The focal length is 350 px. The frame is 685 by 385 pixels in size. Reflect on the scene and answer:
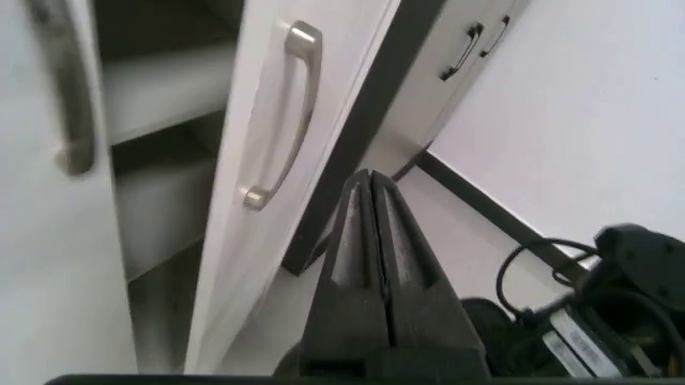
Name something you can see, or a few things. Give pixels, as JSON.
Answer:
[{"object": "shelf", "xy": [162, 91]}]

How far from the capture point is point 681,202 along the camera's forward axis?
880 millimetres
